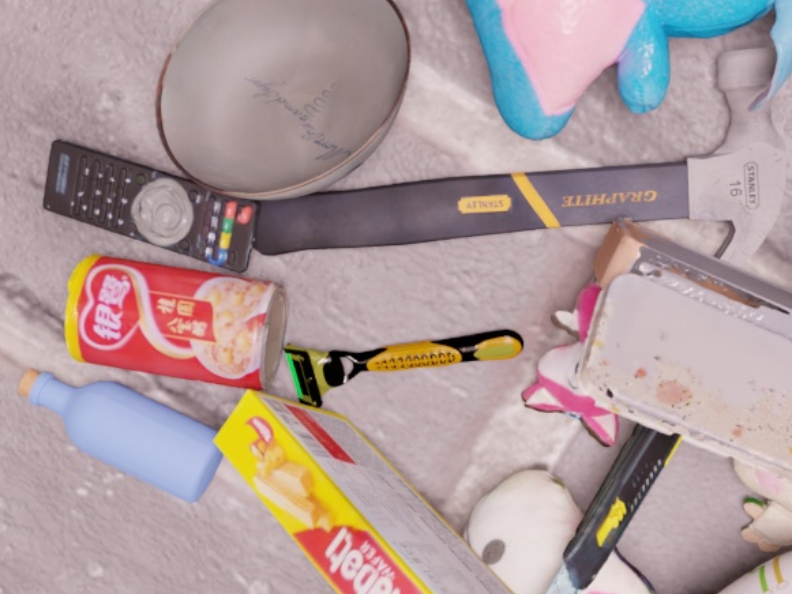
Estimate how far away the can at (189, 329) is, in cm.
75.3
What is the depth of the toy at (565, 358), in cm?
72.3
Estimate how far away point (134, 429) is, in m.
0.76
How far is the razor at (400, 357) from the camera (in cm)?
76.0
